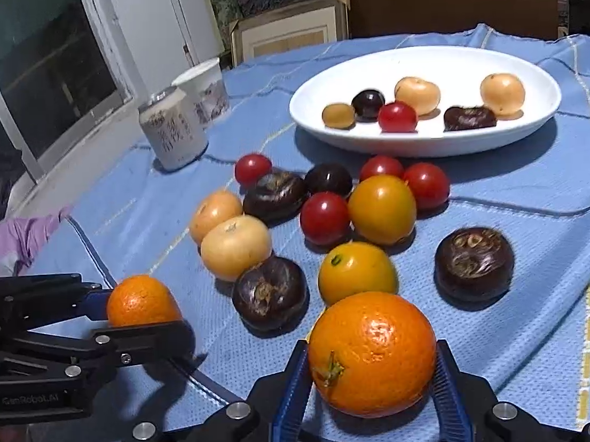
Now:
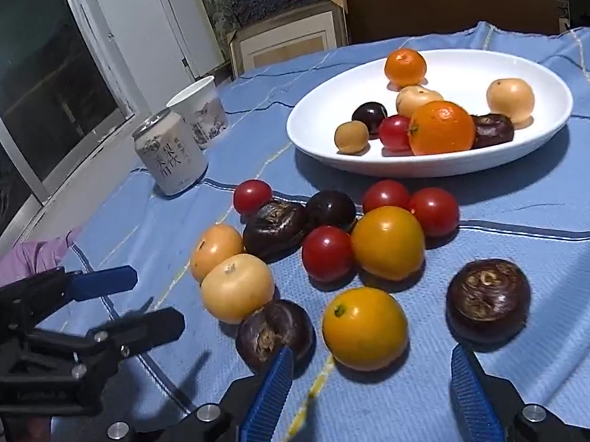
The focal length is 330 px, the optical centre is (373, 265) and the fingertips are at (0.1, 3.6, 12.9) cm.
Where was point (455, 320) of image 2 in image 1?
[443, 277]
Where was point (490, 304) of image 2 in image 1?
[477, 262]
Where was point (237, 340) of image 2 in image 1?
[234, 295]
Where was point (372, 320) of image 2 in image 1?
[366, 271]
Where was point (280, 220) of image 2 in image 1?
[279, 188]
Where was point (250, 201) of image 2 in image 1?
[251, 172]
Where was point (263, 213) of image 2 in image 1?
[264, 182]
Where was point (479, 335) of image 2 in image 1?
[465, 292]
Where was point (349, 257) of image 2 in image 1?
[345, 222]
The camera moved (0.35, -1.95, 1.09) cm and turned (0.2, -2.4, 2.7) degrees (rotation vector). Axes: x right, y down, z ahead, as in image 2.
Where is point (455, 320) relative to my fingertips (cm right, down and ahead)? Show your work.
Same point in image 1: (443, 277)
Lens distortion: small
With the camera's turn undone = (443, 277) rotated by (-0.2, 2.4, -2.7) degrees = (458, 275)
Parallax in y = 275 - 320 = -45 px
Pixels from centre = 275 - 265 = 10 px
Depth = (focal length * move down - pixels from centre * move ahead) / parallax = (330 * (-1.95) - 10 * 1.09) / (-45) = (-643.5 - 10.9) / (-45) = -654.4 / (-45) = 14.5 cm
Right of the camera ~ 3.8 cm
Down from the camera ~ 2.5 cm
From the fingertips = (right, down, depth) - fingertips = (3.8, 2.5, 14.5) - (0.1, 3.6, 12.9) = (3.7, -1.1, 1.6) cm
Between the fingers? no
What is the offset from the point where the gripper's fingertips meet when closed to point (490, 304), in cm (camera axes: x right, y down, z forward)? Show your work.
Same point in image 1: (477, 262)
Lens distortion: small
With the camera's turn undone = (477, 262) rotated by (-0.2, 2.4, -2.7) degrees = (492, 258)
Parallax in y = 258 - 304 = -46 px
Pixels from centre = 258 - 265 = -7 px
Depth = (focal length * move down - pixels from centre * move ahead) / parallax = (330 * (-1.95) - (-7) * 1.09) / (-46) = (-643.5 - (-7.63)) / (-46) = -635.87 / (-46) = 13.8 cm
Right of the camera ~ 5.2 cm
Down from the camera ~ 1.7 cm
From the fingertips = (right, down, depth) - fingertips = (5.2, 1.7, 13.8) - (0.1, 3.6, 12.9) = (5.1, -1.9, 0.9) cm
Between the fingers? no
